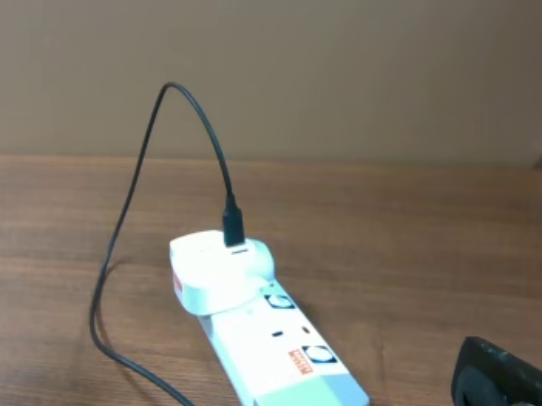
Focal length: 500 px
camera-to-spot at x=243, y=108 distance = 614 millimetres
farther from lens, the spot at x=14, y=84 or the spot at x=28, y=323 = the spot at x=14, y=84
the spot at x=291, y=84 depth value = 599 millimetres
